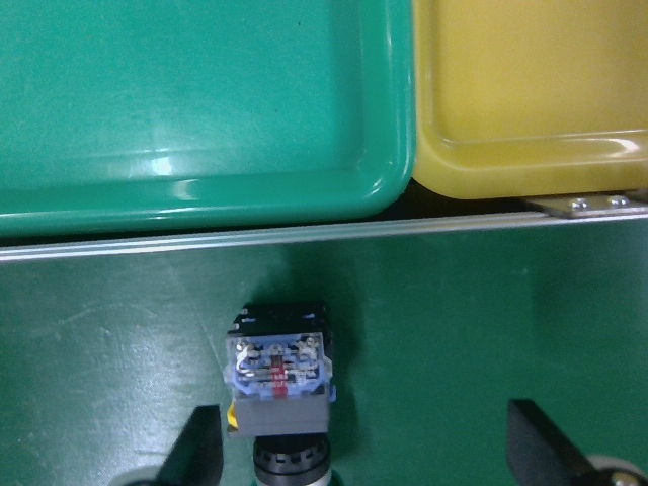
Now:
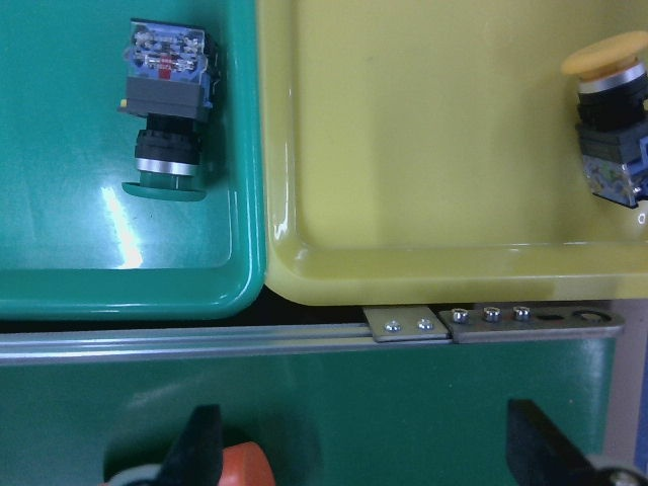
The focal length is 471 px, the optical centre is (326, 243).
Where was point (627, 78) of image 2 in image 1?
out of view
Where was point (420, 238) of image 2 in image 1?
[577, 125]
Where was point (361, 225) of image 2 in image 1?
[509, 113]
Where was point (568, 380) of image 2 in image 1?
out of view
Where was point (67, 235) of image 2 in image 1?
[185, 140]
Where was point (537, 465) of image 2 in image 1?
on the gripper
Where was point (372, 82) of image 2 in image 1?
out of view
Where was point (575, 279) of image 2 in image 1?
out of view
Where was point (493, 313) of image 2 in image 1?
out of view
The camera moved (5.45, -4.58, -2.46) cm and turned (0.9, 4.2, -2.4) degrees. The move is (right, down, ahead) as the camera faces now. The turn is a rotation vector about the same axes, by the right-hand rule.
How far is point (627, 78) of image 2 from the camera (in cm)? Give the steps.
Match in image 1: out of view, so can't triangulate
Depth ≈ 21.1 cm
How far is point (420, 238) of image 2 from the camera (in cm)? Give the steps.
Match in image 1: (577, 125)
Lens distortion: small
With the camera's turn undone = (577, 125) rotated by (-0.9, -4.2, 2.4) degrees = (538, 146)
Shift in x = 538 - 420 = 118 px
Pixels from centre = 538 - 326 = 212 px
Depth = (focal length × move right - pixels from centre × move ahead) / shift = (471 × 5.45 - 212 × (-2.46)) / 118 = (2566.95 - (-521.52)) / 118 = 3088.47 / 118 = 26.2 cm
